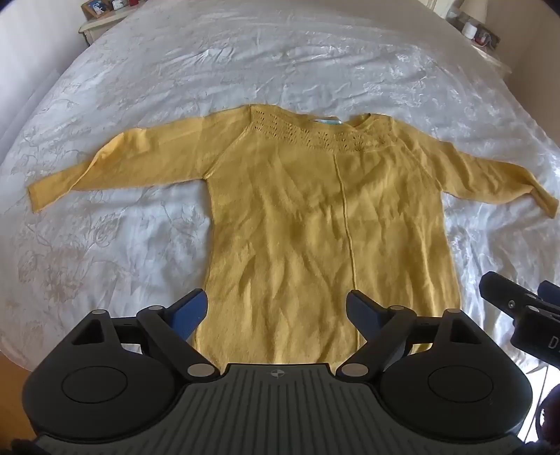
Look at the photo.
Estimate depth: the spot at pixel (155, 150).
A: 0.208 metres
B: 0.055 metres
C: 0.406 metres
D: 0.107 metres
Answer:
C: 0.406 metres
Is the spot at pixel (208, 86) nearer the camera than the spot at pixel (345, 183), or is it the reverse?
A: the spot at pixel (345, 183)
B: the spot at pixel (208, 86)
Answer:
A: the spot at pixel (345, 183)
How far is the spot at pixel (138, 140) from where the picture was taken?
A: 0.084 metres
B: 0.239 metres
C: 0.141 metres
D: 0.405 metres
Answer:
D: 0.405 metres
